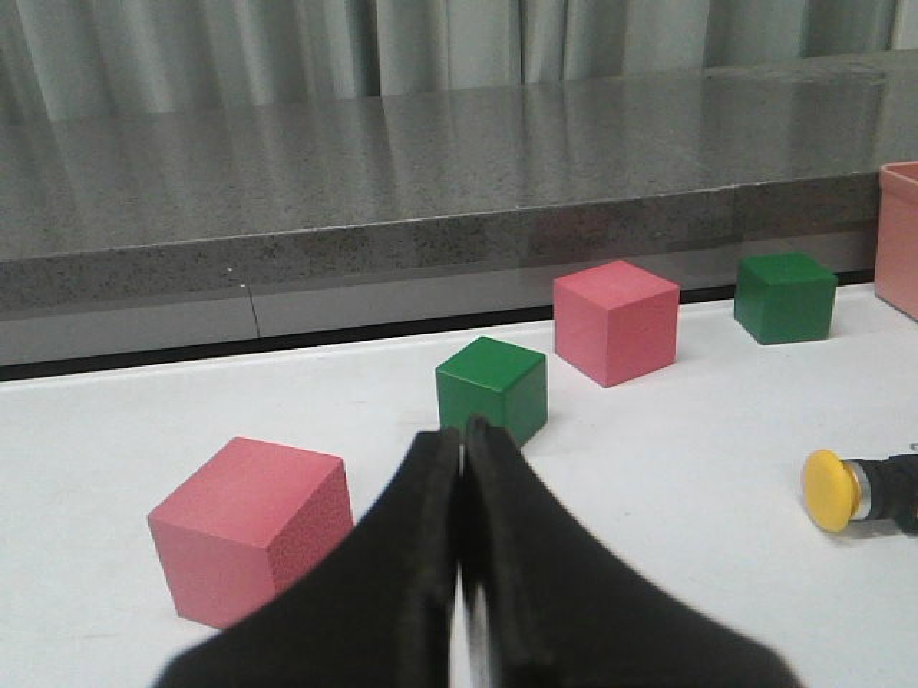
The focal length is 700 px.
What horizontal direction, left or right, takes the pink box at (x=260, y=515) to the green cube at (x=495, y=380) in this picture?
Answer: right
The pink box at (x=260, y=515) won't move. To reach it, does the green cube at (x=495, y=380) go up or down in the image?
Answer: down
